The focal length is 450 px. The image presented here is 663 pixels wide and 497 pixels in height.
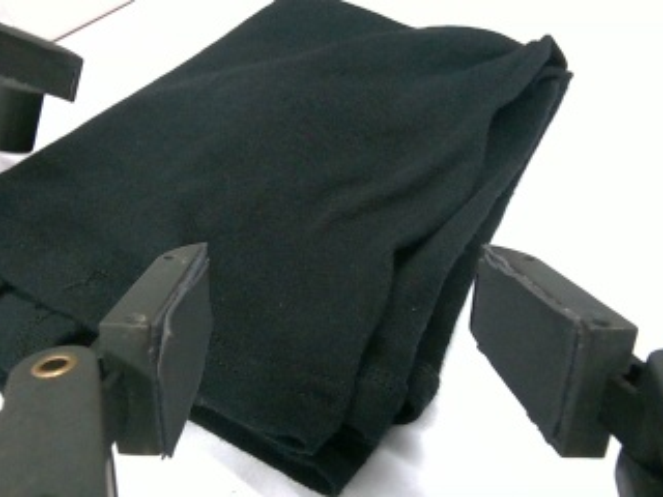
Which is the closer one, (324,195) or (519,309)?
(519,309)

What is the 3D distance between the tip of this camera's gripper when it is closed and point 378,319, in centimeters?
3.2

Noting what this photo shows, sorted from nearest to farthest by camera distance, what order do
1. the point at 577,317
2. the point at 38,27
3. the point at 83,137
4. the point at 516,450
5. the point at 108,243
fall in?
the point at 577,317 < the point at 516,450 < the point at 108,243 < the point at 83,137 < the point at 38,27

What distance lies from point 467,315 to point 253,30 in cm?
20.6

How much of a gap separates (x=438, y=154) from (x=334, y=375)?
0.352 ft

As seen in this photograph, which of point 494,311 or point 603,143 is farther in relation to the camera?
point 603,143

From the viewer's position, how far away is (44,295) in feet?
0.476

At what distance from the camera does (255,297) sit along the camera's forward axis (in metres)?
0.154

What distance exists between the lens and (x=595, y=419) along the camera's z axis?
69mm

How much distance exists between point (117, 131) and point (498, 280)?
7.21 inches

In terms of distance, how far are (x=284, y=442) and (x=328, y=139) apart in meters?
0.128

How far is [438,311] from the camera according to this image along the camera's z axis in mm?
152

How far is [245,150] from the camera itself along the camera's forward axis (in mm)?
195

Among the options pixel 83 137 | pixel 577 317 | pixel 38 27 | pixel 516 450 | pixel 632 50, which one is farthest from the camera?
pixel 38 27

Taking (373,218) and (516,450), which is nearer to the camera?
(516,450)

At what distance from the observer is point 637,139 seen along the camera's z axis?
20.5cm

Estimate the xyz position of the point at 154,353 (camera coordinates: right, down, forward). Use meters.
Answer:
(-0.026, 0.016, 0.066)

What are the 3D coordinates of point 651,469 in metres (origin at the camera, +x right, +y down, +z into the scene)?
(0.040, 0.028, 0.059)

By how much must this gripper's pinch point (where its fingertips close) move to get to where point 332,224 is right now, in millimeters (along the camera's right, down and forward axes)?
(-2, -15, 60)

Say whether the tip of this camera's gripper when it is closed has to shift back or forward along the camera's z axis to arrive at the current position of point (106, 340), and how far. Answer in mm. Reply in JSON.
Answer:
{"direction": "back", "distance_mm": 48}

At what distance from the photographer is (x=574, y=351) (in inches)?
2.71

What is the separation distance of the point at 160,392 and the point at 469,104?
183 mm

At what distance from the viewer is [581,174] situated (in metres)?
0.194

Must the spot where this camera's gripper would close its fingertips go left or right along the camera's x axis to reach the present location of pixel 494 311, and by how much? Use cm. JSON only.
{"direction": "right", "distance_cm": 2.8}

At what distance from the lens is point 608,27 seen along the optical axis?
0.265m

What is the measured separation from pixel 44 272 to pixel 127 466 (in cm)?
7.4

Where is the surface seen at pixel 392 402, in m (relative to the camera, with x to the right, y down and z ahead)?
(0.017, 0.044, 0.129)
